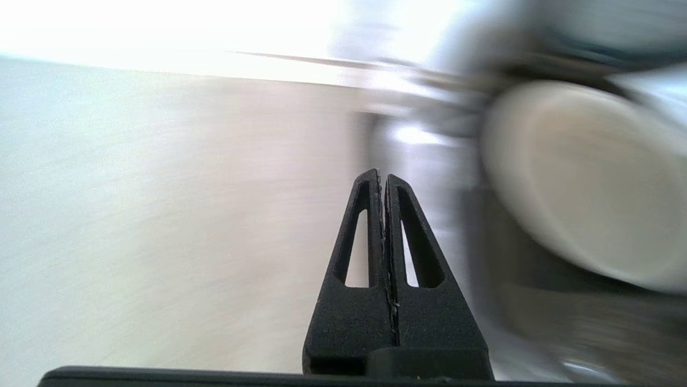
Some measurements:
the surface at <28, 55> z distance from camera	46 centimeters
the surface at <338, 74> z distance from camera	52 centimeters
the surface at <12, 246> z distance from camera	36 centimeters
the surface at <315, 228> z distance from camera	43 centimeters
